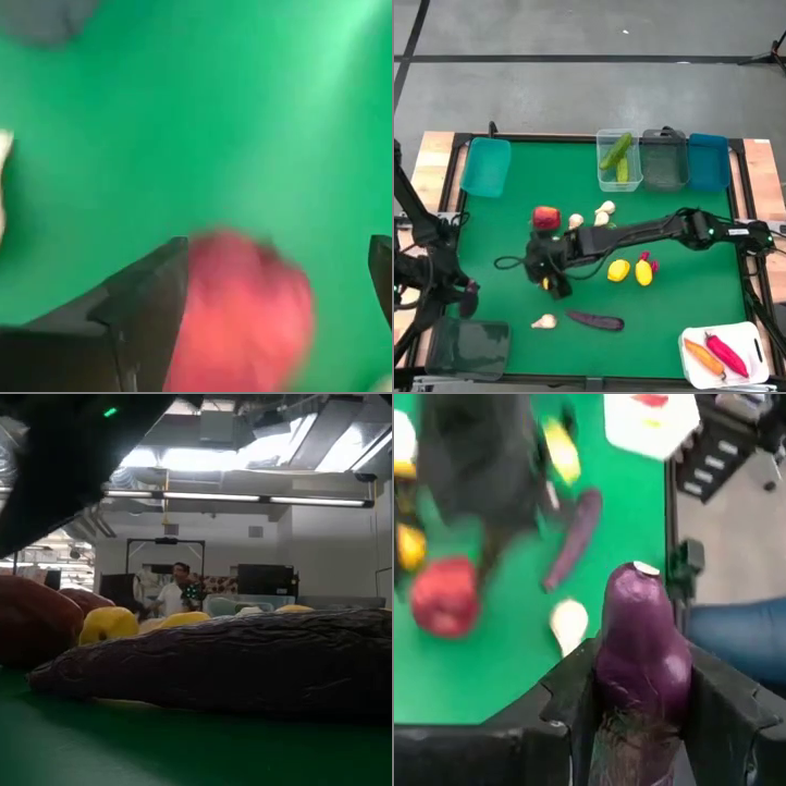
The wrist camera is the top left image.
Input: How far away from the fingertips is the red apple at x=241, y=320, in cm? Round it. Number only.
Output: 3
